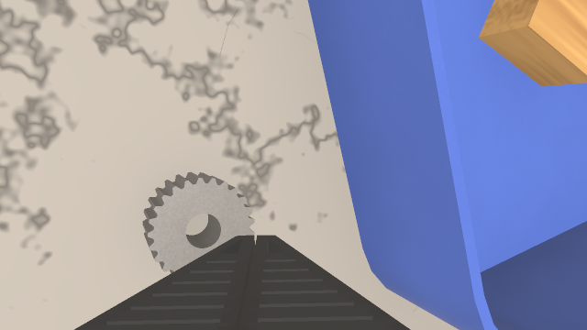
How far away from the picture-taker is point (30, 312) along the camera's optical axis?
0.468ft

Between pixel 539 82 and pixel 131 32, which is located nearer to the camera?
pixel 131 32

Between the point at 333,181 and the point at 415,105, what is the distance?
0.06 m

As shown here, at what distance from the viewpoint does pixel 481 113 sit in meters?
0.20

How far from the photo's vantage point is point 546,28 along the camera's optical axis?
17.9 cm

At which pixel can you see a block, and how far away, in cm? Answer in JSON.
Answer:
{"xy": [541, 38], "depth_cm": 18.0}

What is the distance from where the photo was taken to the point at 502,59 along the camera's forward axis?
205 mm

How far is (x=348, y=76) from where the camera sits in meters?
0.16

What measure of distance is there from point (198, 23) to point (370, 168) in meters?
0.08

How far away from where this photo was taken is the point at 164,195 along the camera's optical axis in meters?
0.14

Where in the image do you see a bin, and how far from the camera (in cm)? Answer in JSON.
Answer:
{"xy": [423, 171], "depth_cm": 13.6}

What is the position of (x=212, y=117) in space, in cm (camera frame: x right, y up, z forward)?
(-2.8, 1.7, 16.0)

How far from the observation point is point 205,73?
15.8cm

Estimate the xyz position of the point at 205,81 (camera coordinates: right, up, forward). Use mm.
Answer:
(-30, 29, 158)

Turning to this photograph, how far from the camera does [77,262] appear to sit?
0.15 metres

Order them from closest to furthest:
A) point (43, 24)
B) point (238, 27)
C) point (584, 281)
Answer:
point (43, 24)
point (238, 27)
point (584, 281)

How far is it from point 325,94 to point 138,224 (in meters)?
0.08

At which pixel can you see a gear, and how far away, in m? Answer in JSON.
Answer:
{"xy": [185, 208], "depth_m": 0.140}

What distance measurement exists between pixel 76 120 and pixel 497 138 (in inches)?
6.84

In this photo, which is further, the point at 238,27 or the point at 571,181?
the point at 571,181
